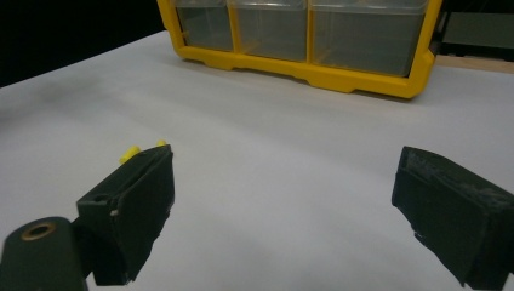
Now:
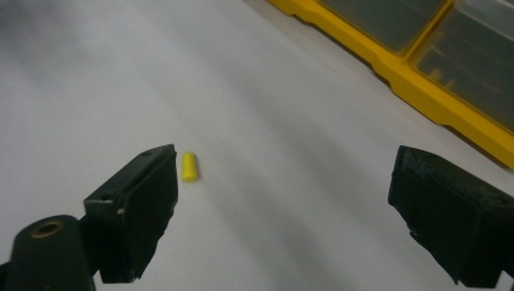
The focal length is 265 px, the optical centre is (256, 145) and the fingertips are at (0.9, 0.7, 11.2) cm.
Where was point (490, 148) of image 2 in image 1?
[387, 90]
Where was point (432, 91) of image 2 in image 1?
[335, 71]
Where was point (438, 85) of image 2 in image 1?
[339, 68]
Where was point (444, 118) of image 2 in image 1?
[351, 85]
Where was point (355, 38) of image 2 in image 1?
[274, 62]
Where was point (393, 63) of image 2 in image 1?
[303, 66]
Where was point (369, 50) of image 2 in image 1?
[285, 65]
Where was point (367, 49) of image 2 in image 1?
[284, 65]
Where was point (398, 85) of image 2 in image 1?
[313, 78]
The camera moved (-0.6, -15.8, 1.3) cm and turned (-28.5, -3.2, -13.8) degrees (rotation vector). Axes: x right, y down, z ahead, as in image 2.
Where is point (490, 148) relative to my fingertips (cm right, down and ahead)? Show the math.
Same point in image 1: (387, 90)
Lens distortion: small
With the camera's turn undone = (387, 90) rotated by (28.5, 3.2, 13.8) degrees = (472, -32)
Parallax in y = -32 − 148 = -180 px
Pixels from centre = -32 − 145 = -177 px
Depth = (focal length × move down − pixels from centre × move ahead) ÷ parallax = (265 × (-15.8) − (-177) × 1.3) ÷ (-180) = (-4187 − (-230.1)) ÷ (-180) = -3956.9 ÷ (-180) = 22.0 cm
Right of the camera ≈ 19.7 cm
Down from the camera ≈ 0.3 cm
From the fingertips = (right, down, depth) − fingertips = (19.7, 0.3, 22.0) − (0.9, 0.7, 11.2) = (18.8, -0.4, 10.8) cm
Is that point where the fingertips would close? no
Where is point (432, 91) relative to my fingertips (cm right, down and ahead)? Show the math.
Same point in image 1: (335, 71)
Lens distortion: small
With the camera's turn undone = (335, 71) rotated by (28.5, 3.2, 13.8) degrees = (420, -79)
Parallax in y = -79 − 91 = -170 px
Pixels from centre = -79 − 145 = -224 px
Depth = (focal length × move down − pixels from centre × move ahead) ÷ parallax = (265 × (-15.8) − (-224) × 1.3) ÷ (-170) = (-4187 − (-291.2)) ÷ (-170) = -3895.8 ÷ (-170) = 22.9 cm
Right of the camera ≈ 15.4 cm
Down from the camera ≈ -4.7 cm
From the fingertips = (right, down, depth) − fingertips = (15.4, -4.7, 22.9) − (0.9, 0.7, 11.2) = (14.5, -5.4, 11.7) cm
Is that point where the fingertips would close? no
